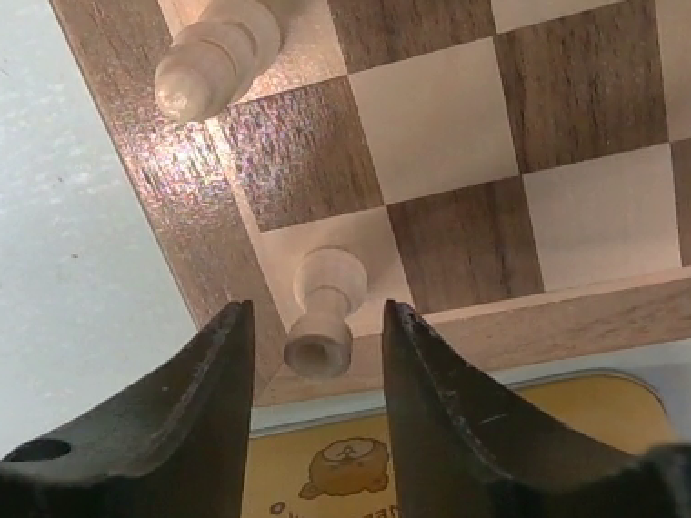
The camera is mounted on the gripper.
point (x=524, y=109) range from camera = 14 centimetres.
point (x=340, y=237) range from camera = 16 centimetres.
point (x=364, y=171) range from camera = 15 centimetres.
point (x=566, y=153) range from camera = 15 centimetres.
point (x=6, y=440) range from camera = 25 centimetres.
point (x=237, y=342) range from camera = 13 centimetres.
